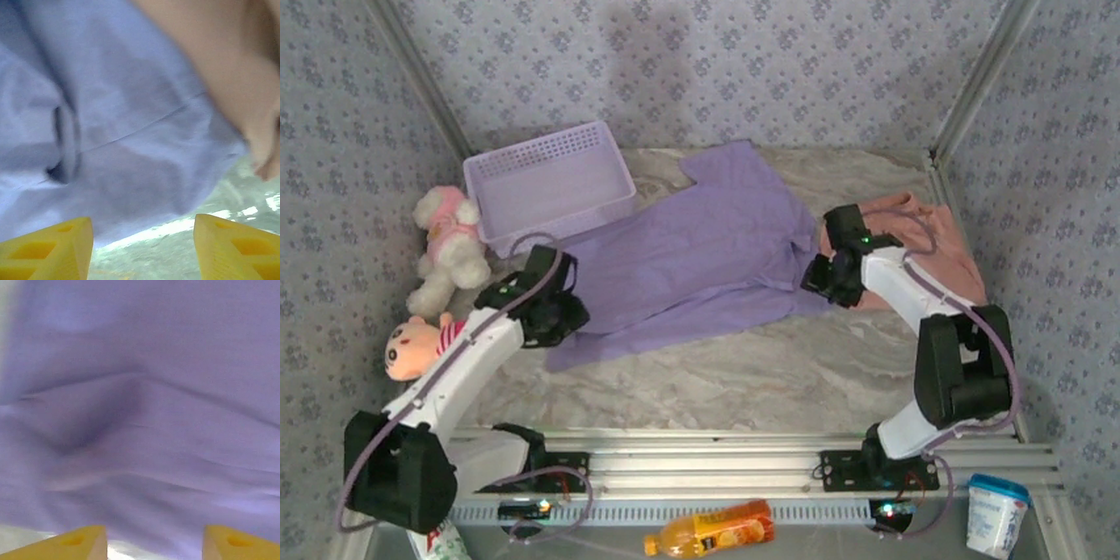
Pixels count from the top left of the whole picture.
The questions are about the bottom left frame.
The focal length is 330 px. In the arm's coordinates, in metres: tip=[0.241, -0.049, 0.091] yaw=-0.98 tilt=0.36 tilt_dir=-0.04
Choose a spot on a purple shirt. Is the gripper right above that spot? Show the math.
Purple shirt: at (230, 386)
Spot straight below the gripper: (119, 461)
Gap right in the picture ≈ 0.064 m
Gap up in the picture ≈ 0.038 m
Picture right, in the arm's axes = (cos(yaw), sin(yaw)) = (cos(-0.98), sin(-0.98)) = (0.557, -0.830)
Picture up, in the arm's axes = (-sin(yaw), cos(yaw)) = (0.830, 0.557)
Move = gap right × picture right + gap up × picture up = 0.064 × (0.557, -0.830) + 0.038 × (0.830, 0.557) = (0.067, -0.032) m
Goal = tip + move = (0.241, -0.049) + (0.067, -0.032) = (0.308, -0.081) m
Distance to move = √(0.067² + (-0.032)²) = 0.074 m
Lined up (within 0.02 m)? 0.074 ≥ 0.02, so no
